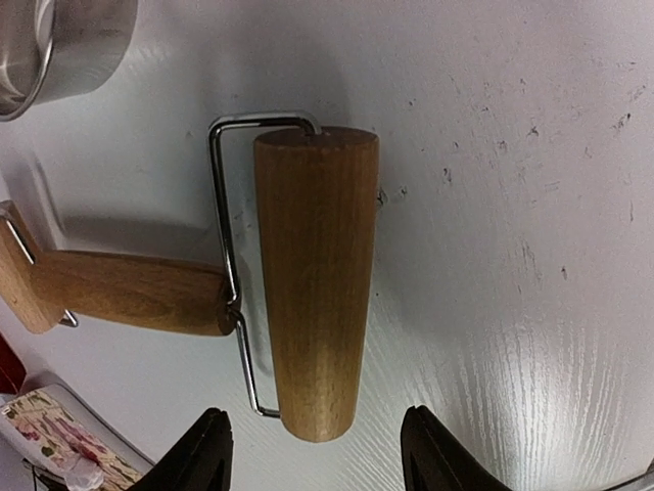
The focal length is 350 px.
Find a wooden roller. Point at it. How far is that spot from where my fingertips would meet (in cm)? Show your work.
Where the fingertips would meet: at (327, 422), depth: about 9.4 cm
Wooden roller: at (317, 181), depth: about 7.3 cm
Forward = object depth - fingertip depth = 7.3 - 9.4 = -2.1 cm
Right of the fingertips: about -0.3 cm
Down from the fingertips: about -6.5 cm
Straight-line distance = sqrt(forward^2 + right^2 + down^2) = sqrt((-2.1)^2 + (-0.3)^2 + (-6.5)^2) = 6.8 cm
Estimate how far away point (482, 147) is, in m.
0.085
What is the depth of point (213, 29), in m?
0.082
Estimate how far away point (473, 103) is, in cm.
8.0
